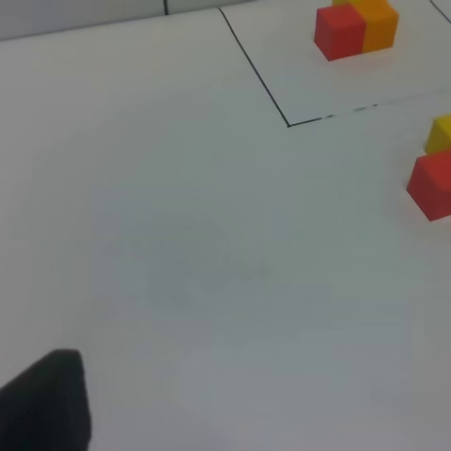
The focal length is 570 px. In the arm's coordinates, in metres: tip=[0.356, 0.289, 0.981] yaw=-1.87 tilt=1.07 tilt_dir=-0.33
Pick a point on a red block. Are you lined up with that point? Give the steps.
Red block: at (444, 185)
Going straight down, the gripper lands: below the picture
Gap right in the picture ≈ 0.145 m
Gap up in the picture ≈ 0.254 m
Picture right, in the arm's axes = (cos(yaw), sin(yaw)) = (cos(-1.87), sin(-1.87)) = (-0.295, -0.956)
Picture up, in the arm's axes = (-sin(yaw), cos(yaw)) = (0.956, -0.295)
Move = gap right × picture right + gap up × picture up = 0.145 × (-0.295, -0.956) + 0.254 × (0.956, -0.295) = (0.200, -0.214) m
Target = tip + move = (0.356, 0.289) + (0.200, -0.214) = (0.556, 0.075) m
Length of the move = √(0.200² + (-0.214)²) = 0.293 m
Lined up (within 0.02 m)? 0.293 ≥ 0.02, so no
